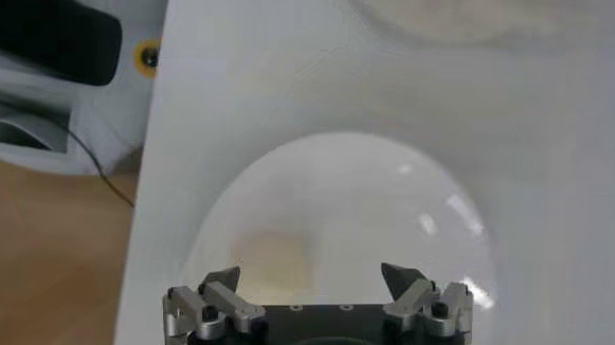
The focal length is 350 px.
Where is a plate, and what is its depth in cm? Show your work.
Location: (346, 204)
Edge pixels: (214, 207), (485, 241)
Size in the image = √((485 - 214)² + (241 - 207)²) = 273 px
True size ≈ 27.3 cm
Depth = focal length × true size / size in the image = 350 × 27.3 / 273 = 35.0 cm
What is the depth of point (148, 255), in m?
0.338
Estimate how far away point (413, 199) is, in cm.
36.2
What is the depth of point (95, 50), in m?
0.779
